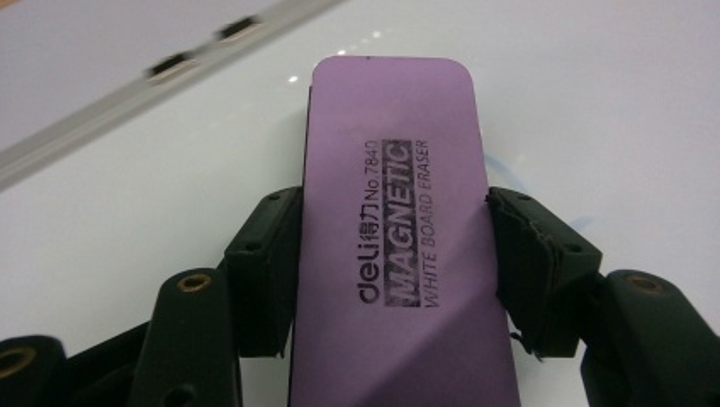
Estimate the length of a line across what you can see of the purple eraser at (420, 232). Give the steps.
Physical span ≈ 4.5 cm
Edge pixels: (303, 232), (491, 232)
Span in pixels = 491 - 303 = 188 px
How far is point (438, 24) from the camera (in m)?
0.165
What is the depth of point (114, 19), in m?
0.189
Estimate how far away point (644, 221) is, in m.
0.125
